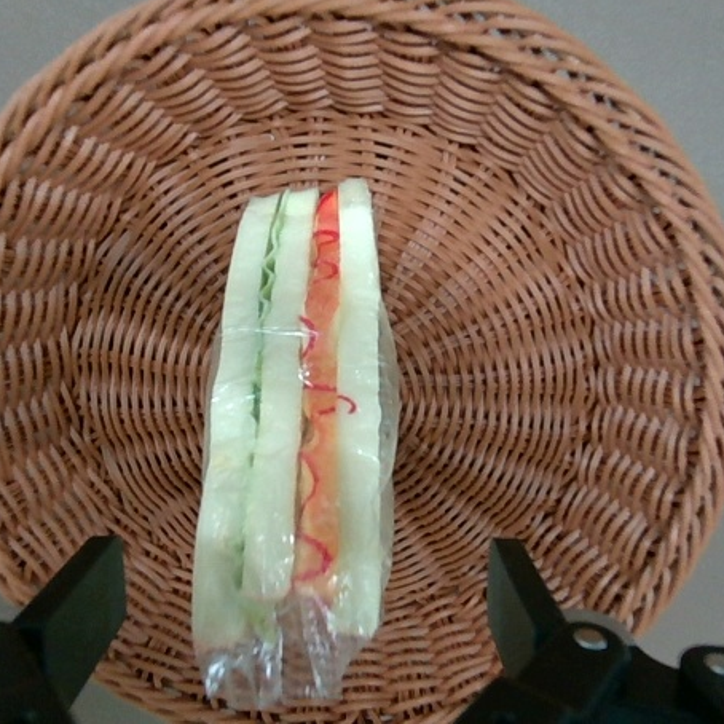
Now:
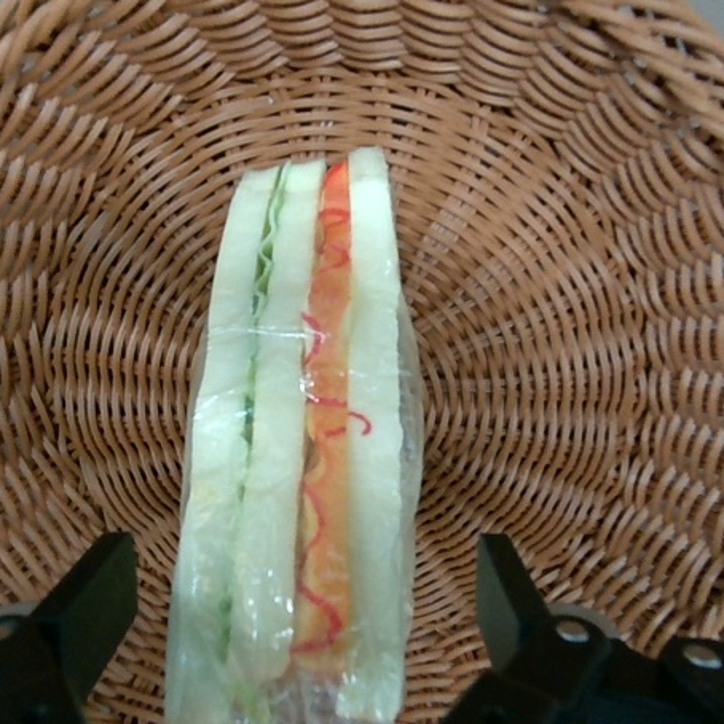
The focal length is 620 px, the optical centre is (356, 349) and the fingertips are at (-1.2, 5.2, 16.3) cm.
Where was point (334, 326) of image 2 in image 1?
[325, 326]
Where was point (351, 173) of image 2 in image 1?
[340, 200]
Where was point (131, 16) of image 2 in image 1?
[159, 72]
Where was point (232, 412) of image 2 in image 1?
[243, 395]
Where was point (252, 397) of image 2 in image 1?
[259, 384]
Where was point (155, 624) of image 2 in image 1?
[167, 594]
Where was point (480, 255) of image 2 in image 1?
[450, 269]
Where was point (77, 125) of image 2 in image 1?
[109, 158]
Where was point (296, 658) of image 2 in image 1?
[295, 585]
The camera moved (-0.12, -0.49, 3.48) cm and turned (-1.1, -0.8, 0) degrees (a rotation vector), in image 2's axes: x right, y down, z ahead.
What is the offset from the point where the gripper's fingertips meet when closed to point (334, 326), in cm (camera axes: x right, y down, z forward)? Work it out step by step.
Match in image 1: (325, 326)
Lens distortion: small
Without the rotation = (325, 326) rotated by (1.1, 0.8, 0) degrees = (334, 314)
Disparity in y = 314 - 326 = -12 px
Pixels from centre = 314 - 349 = -35 px
Depth = (focal length * move down - pixels from centre * move ahead) / disparity = (620 * (-0.49) - (-35) * 3.48) / (-12) = (-303.8 - (-121.8)) / (-12) = -182 / (-12) = 15.2 cm
Right of the camera = (x - centre x) * depth / focal length = (334 - 356) * 15.2 / 620 = -0.5 cm
Down from the camera = (y - centre y) * depth / focal length = (326 - 349) * 15.2 / 620 = -0.6 cm
From the fingertips = (right, down, depth) - fingertips = (-0.5, -0.6, 15.2) - (-1.2, 5.2, 16.3) = (0.7, -5.8, -1.1) cm
If I closed now, would that point be between the fingertips? no
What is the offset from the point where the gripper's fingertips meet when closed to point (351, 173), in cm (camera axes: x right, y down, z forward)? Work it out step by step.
Match in image 1: (340, 200)
Lens distortion: small
Without the rotation = (340, 200) rotated by (1.1, 0.8, 0) degrees = (349, 187)
Disparity in y = 187 - 173 = 14 px
Pixels from centre = 187 - 349 = -162 px
Depth = (focal length * move down - pixels from centre * move ahead) / disparity = (620 * (-0.49) - (-162) * 3.48) / 14 = (-303.8 - (-563.76)) / 14 = 259.96 / 14 = 18.6 cm
Right of the camera = (x - centre x) * depth / focal length = (351 - 356) * 18.6 / 620 = -0.1 cm
Down from the camera = (y - centre y) * depth / focal length = (173 - 349) * 18.6 / 620 = -5.3 cm
From the fingertips = (right, down, depth) - fingertips = (-0.1, -5.3, 18.6) - (-1.2, 5.2, 16.3) = (1.1, -10.5, 2.3) cm
If I closed now, would that point be between the fingertips? no
